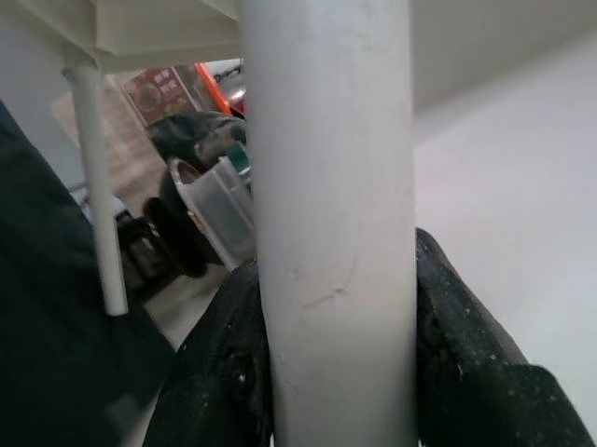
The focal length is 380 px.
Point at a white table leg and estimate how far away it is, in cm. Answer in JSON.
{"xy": [327, 185], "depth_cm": 5.8}
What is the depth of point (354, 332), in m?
0.060
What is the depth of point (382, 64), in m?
0.058
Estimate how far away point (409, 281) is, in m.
0.065
